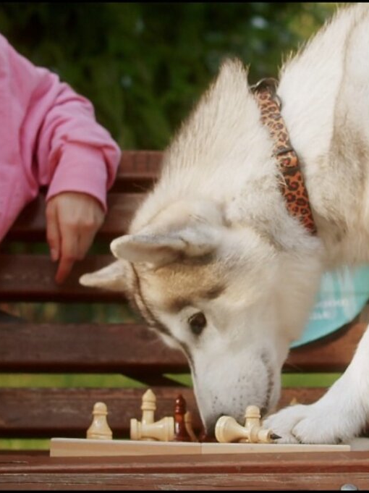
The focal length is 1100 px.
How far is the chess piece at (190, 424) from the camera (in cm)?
271.3
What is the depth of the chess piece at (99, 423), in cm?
262.3
